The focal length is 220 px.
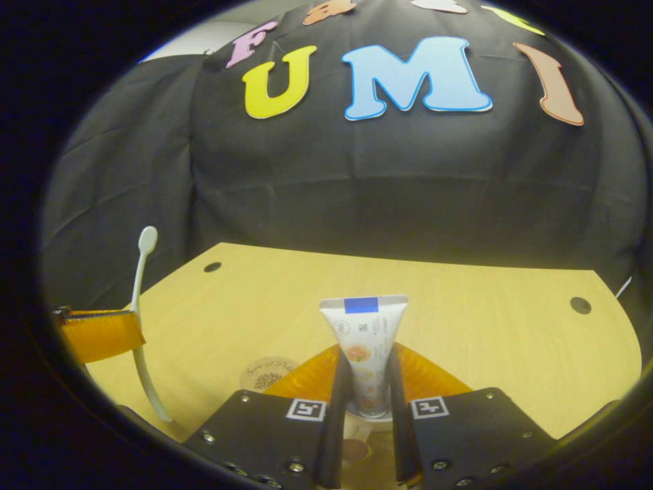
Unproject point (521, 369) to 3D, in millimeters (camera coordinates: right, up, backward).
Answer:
(218, -170, -135)

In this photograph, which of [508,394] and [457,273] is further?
[457,273]

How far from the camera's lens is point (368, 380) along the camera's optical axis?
10.9 cm

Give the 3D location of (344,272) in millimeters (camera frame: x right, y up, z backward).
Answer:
(35, -63, -435)

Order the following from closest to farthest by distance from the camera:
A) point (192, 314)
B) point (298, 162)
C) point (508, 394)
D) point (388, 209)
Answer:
point (508, 394) < point (192, 314) < point (388, 209) < point (298, 162)

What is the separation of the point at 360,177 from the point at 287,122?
31.6 cm

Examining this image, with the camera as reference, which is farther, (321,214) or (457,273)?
(321,214)

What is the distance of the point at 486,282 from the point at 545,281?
0.476 feet

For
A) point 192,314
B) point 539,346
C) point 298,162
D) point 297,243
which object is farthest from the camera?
point 297,243

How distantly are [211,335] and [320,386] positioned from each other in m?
0.30

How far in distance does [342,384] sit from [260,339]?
9.26 inches

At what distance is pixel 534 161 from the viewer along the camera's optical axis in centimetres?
28.2

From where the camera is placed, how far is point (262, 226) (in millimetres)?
742

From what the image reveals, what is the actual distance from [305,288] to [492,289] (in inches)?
13.34

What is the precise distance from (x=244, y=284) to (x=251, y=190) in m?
0.42

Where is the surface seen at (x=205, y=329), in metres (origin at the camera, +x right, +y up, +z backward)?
(-0.218, -0.158, -0.313)

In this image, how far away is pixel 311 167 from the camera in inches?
22.74

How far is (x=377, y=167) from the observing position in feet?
1.61

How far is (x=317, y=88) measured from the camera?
477 mm

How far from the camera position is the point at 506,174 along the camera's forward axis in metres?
0.34

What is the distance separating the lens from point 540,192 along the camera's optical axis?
0.30m

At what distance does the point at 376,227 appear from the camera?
1.798 ft

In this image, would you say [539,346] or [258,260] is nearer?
[539,346]
